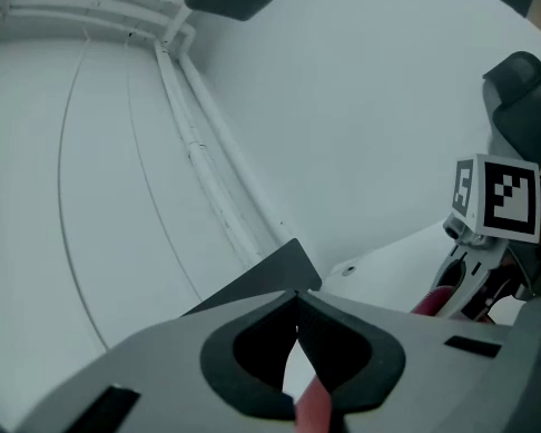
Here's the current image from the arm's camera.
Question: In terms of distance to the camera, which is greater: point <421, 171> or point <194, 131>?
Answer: Point <194, 131> is farther.

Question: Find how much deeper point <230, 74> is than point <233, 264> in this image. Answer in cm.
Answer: Something like 33.6 centimeters.

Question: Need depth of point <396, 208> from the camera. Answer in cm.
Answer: Somewhere near 59.0 centimeters.

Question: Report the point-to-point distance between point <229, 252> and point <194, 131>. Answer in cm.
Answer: They're about 55.2 centimeters apart.

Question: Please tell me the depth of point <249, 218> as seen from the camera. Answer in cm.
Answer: Depth: 77.5 centimeters.

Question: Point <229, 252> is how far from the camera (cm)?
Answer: Estimated at 63.9 centimeters.

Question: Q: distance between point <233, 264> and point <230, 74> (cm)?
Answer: Best guess: 122.5 centimeters.

